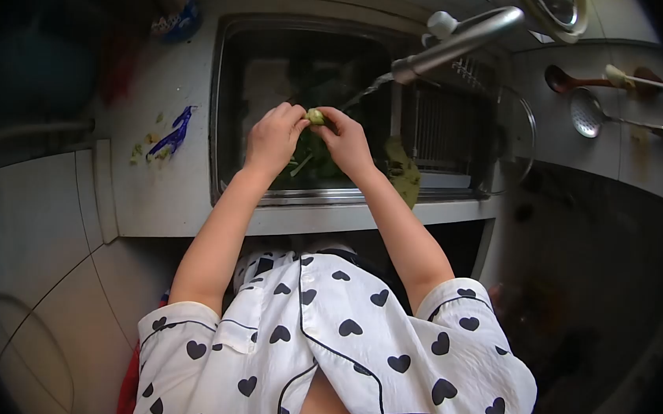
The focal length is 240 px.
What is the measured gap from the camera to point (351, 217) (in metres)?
0.53

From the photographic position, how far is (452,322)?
0.698ft

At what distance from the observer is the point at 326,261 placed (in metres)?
0.35

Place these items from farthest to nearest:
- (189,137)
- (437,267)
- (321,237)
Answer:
(321,237) > (189,137) > (437,267)

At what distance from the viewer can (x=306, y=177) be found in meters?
0.67

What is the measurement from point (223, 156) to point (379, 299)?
1.717 feet

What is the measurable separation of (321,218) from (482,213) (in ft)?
1.64

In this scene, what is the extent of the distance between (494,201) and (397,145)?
388mm

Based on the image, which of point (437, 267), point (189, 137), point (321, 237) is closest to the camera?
point (437, 267)

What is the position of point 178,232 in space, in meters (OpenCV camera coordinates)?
(-0.321, 0.055, 0.435)

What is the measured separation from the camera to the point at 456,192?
23.80 inches

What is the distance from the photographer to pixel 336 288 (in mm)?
279

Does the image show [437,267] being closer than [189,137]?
Yes

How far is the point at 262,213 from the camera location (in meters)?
0.49

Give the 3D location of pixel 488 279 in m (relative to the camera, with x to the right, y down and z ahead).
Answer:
(0.578, 0.268, 0.719)

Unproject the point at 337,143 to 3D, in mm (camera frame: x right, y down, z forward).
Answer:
(10, -95, 354)

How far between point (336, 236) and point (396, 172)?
1.012ft

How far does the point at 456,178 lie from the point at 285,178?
1.575 ft

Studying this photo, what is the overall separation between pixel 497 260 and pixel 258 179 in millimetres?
832

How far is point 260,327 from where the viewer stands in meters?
0.24

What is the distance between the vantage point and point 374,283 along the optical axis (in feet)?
0.99
